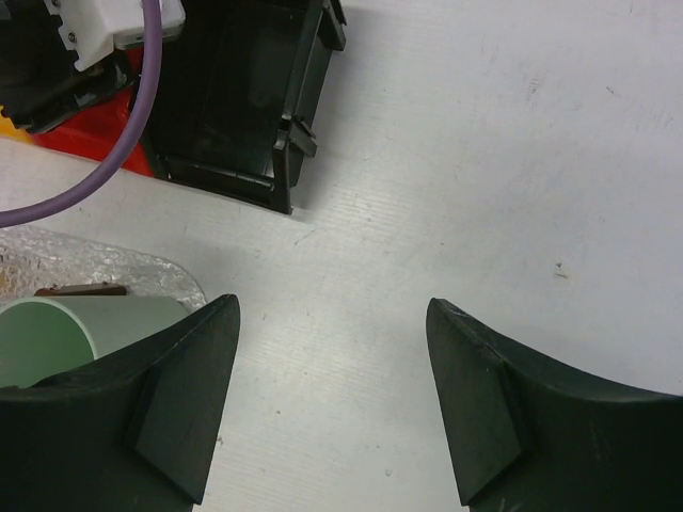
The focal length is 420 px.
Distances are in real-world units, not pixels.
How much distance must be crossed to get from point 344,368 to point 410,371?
0.054 m

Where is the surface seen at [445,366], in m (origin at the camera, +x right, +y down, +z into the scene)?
(0.032, 0.033, 0.125)

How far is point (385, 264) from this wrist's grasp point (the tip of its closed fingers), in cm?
19.5

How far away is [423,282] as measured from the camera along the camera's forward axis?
33.4cm

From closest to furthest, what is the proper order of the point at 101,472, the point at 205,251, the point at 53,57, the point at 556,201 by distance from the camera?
the point at 101,472, the point at 53,57, the point at 556,201, the point at 205,251

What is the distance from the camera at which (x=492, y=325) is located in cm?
32.5

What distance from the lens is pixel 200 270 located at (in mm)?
369

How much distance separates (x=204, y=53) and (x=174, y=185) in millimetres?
114

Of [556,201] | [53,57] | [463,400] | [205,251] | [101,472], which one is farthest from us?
[205,251]

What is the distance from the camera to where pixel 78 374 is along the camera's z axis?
79 millimetres

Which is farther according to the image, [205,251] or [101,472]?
[205,251]

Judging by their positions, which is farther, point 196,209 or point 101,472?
point 196,209

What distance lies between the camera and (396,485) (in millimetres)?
338

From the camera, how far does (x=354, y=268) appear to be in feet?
1.130

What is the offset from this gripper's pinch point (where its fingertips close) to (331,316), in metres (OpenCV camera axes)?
(-0.004, 0.032, 0.199)

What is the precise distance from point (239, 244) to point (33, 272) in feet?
0.694

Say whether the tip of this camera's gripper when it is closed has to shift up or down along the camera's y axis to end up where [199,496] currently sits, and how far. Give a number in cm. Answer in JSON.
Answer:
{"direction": "down", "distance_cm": 4.4}

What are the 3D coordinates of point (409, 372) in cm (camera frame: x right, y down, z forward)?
(5.6, 9.5, 33.6)

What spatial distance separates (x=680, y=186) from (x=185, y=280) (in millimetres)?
396

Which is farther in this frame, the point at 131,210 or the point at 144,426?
the point at 131,210

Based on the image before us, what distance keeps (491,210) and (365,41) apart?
6.77 inches

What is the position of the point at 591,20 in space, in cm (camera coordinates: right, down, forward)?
(19.0, -17.6, 31.2)

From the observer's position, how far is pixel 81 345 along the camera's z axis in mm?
319

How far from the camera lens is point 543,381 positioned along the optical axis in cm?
7.5

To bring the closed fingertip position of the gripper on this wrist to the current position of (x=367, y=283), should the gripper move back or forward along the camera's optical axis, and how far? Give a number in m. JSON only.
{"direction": "forward", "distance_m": 0.193}

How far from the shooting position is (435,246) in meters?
0.333

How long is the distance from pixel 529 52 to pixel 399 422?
0.308m
